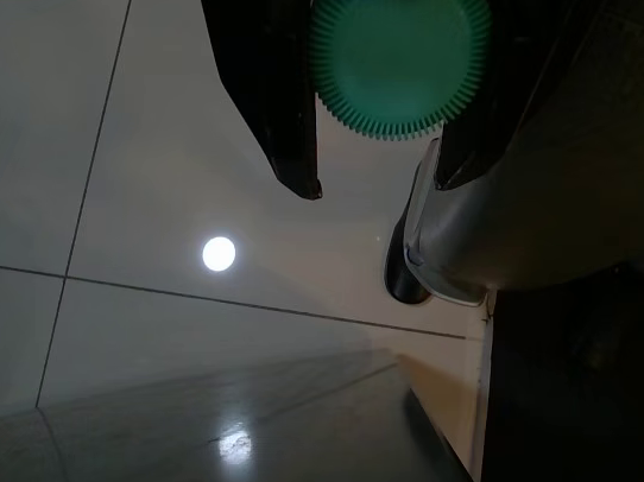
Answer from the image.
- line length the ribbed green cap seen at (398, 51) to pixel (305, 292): 0.518m
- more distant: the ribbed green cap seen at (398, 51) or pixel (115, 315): pixel (115, 315)
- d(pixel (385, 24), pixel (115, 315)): 0.582m
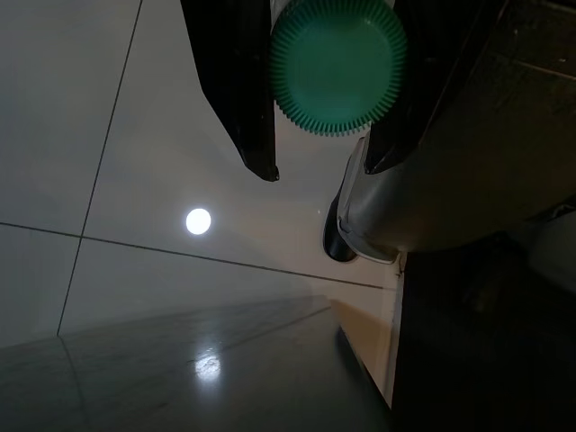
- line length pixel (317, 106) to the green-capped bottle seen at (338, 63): 0.010m
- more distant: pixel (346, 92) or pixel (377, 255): pixel (377, 255)
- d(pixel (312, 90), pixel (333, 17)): 0.014m
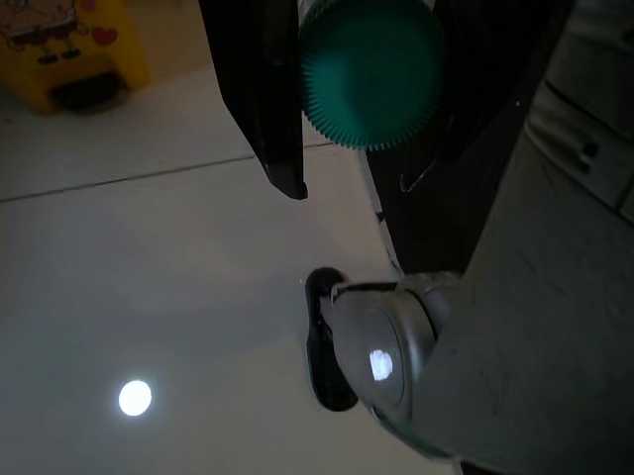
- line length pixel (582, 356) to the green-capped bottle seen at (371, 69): 0.065m
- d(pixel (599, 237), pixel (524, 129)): 0.025m
